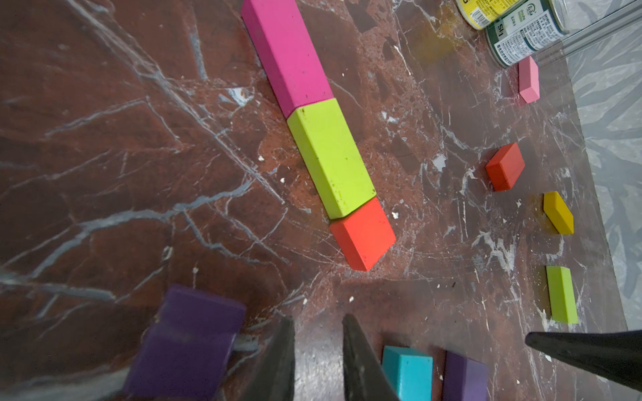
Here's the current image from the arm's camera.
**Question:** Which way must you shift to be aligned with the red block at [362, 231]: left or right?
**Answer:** right

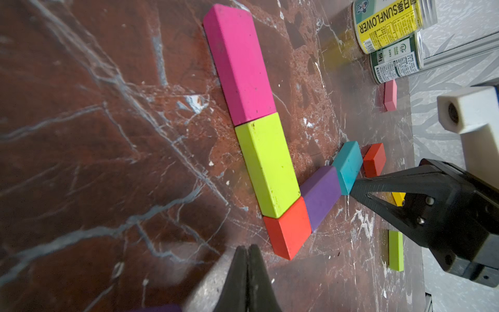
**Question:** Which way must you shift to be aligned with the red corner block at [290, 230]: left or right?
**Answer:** right

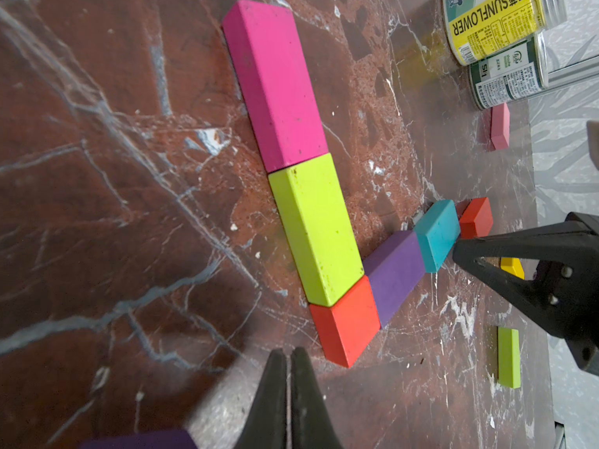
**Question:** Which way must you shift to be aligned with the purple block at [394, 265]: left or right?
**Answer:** right

